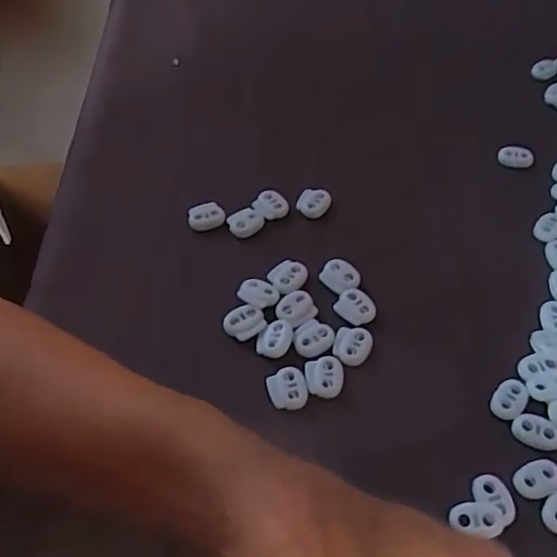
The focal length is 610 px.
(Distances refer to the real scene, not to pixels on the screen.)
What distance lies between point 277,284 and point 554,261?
163 millimetres

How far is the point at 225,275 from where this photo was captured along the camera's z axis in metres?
0.38

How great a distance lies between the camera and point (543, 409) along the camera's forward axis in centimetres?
30.0

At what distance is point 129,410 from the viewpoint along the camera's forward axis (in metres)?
0.23

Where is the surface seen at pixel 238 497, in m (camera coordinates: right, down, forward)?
(-0.013, 0.069, 0.193)

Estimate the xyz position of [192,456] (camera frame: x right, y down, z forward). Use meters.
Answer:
(-0.029, 0.061, 0.210)

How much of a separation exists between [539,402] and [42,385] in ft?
0.76

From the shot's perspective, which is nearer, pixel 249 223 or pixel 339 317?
pixel 339 317

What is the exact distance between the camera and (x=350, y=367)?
319 mm

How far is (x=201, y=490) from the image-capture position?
207mm

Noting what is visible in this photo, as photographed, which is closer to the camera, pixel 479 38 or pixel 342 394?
pixel 342 394

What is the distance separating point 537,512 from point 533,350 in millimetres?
84

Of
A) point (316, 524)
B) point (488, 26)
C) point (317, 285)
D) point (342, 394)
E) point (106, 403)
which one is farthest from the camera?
point (488, 26)

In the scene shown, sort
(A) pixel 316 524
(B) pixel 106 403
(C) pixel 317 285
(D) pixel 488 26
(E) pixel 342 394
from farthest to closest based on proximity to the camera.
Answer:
1. (D) pixel 488 26
2. (C) pixel 317 285
3. (E) pixel 342 394
4. (B) pixel 106 403
5. (A) pixel 316 524

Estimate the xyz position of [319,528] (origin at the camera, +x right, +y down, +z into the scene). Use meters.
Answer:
(0.012, 0.074, 0.181)

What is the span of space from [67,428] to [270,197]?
0.20 m

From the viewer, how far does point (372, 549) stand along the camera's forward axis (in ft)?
0.59

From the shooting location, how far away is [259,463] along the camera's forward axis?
202 millimetres

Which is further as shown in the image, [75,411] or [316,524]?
[75,411]

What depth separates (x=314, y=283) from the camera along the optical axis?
350 mm

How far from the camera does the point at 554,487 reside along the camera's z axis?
278mm

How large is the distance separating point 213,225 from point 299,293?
77 millimetres

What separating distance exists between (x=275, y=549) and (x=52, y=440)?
107mm
